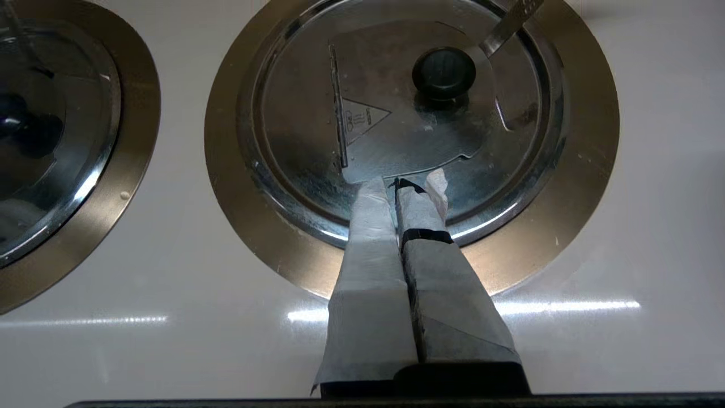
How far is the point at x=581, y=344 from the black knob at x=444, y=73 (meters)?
0.191 m
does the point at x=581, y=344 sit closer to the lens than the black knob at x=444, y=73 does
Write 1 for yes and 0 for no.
1
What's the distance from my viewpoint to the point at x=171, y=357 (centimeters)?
23.5 cm
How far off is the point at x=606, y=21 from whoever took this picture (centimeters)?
27.7 cm
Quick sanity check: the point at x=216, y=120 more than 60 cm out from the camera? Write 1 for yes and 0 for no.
0
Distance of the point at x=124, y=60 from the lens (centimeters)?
31.3 cm
